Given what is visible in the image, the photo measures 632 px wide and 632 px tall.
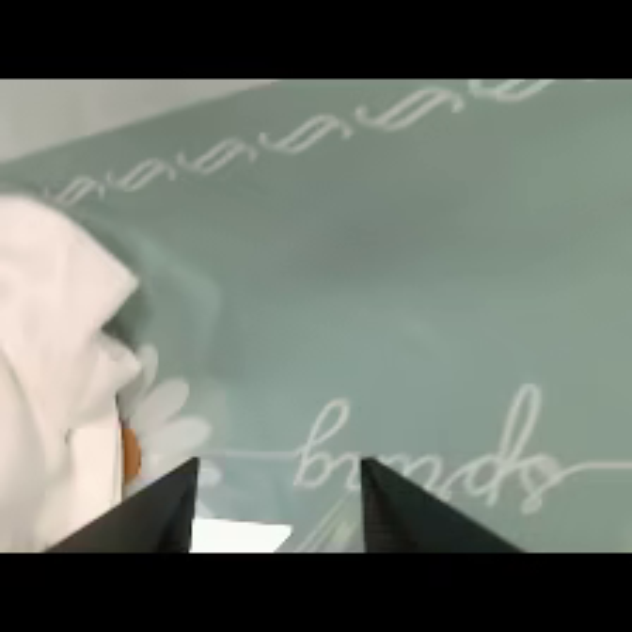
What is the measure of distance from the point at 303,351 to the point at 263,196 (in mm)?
58

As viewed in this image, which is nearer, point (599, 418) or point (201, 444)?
point (599, 418)

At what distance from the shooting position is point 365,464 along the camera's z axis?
0.628ft

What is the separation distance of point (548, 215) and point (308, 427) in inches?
4.49

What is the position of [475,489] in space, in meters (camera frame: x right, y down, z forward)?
(0.070, 0.049, 0.227)

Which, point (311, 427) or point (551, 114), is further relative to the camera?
point (311, 427)

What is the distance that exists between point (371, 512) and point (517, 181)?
10.5cm

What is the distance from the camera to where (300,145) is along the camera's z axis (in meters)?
0.218

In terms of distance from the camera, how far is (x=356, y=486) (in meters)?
0.248

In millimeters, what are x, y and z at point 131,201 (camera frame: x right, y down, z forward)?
(-57, -60, 257)

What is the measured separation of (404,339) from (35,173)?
171mm

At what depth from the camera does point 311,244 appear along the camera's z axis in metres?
0.227

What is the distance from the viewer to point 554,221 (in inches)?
7.40

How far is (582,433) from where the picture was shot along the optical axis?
20.3cm

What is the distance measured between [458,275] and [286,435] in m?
0.094

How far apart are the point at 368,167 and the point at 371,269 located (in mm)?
33

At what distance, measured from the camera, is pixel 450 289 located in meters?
0.208

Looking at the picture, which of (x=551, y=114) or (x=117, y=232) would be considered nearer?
(x=551, y=114)

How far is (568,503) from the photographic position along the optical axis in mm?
213

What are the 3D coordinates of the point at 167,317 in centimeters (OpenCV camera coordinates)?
(-4.4, -1.4, 26.8)

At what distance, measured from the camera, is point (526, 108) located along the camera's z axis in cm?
18.2
